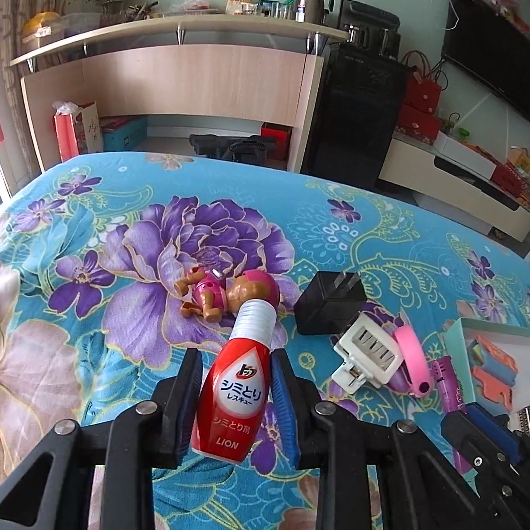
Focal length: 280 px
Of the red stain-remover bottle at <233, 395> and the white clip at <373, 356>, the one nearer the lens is the red stain-remover bottle.
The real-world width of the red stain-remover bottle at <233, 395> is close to 0.026 m.
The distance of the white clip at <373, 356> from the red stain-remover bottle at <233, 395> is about 0.132 m.
